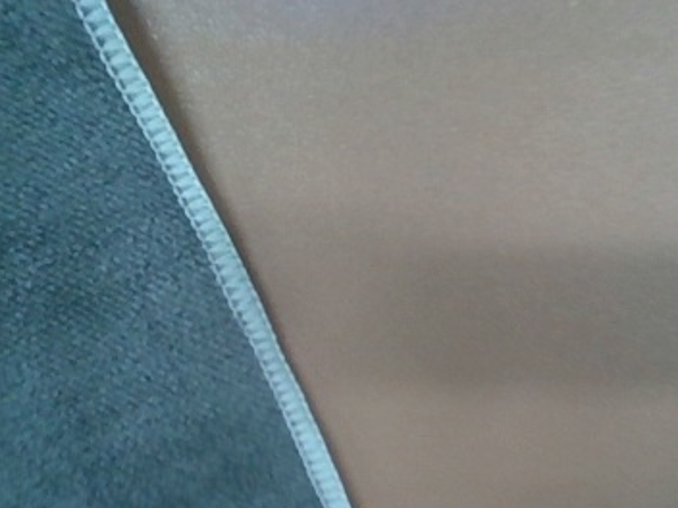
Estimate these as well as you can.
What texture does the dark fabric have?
It has a soft, fuzzy texture with a short nap.
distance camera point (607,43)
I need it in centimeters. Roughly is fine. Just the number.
15
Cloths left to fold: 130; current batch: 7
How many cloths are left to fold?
There are 130 cloths left to fold.
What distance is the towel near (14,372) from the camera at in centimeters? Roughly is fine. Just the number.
16
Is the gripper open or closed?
No gripper is visible
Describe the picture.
A close-up of a dark blue-grey cloth with a pale stitched edge lying on a smooth beige-brown surface.
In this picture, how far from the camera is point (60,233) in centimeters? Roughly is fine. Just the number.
16
